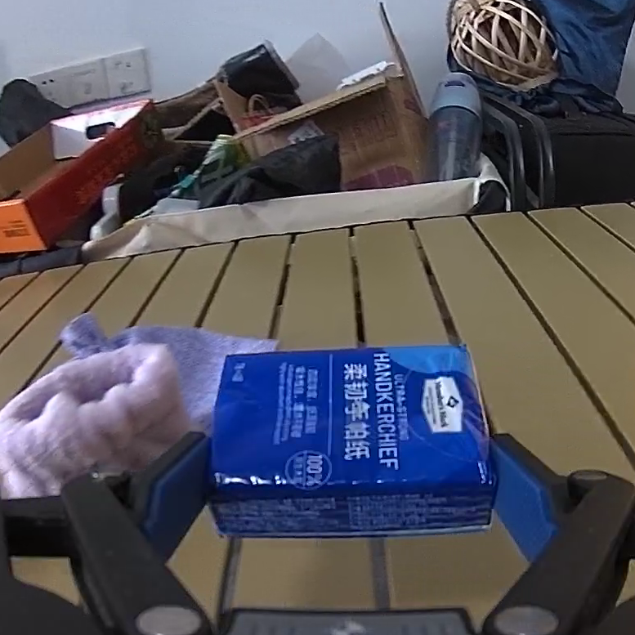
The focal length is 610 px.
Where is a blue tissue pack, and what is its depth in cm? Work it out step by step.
Position in the image: (373, 440)
Endpoints: (211, 447), (488, 437)
Size in the image = √((488 − 211)² + (447 − 437)²) = 277 px
Physical size ≈ 6.4 cm
Depth = focal length × physical size / size in the image = 610 × 6.4 / 277 = 14.1 cm
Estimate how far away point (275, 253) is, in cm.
57.9
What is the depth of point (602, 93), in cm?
88.2
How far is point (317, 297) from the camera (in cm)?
47.0
